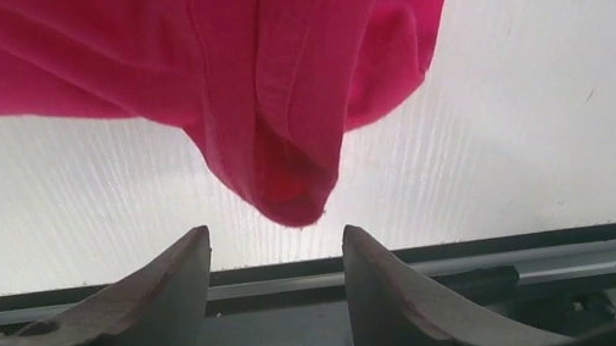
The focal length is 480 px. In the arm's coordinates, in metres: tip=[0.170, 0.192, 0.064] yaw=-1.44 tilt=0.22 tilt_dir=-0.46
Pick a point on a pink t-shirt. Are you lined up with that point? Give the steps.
Pink t-shirt: pixel (292, 174)
Going straight down, the gripper lands at: (273, 223)
Error right in the picture ~ 0.007 m
Error up in the picture ~ 0.015 m
Picture right, in the arm's axes = (cos(yaw), sin(yaw)) = (cos(-1.44), sin(-1.44)) = (0.130, -0.991)
Picture up, in the arm's axes = (-sin(yaw), cos(yaw)) = (0.991, 0.130)
Move = error right * picture right + error up * picture up = 0.007 * (0.130, -0.991) + 0.015 * (0.991, 0.130) = (0.016, -0.005) m
New position = tip + move = (0.170, 0.192) + (0.016, -0.005) = (0.186, 0.187) m
Length of the move = sqrt(0.016**2 + (-0.005)**2) = 0.017 m
Lined up (within 0.02 m)? 0.017 < 0.02, so yes
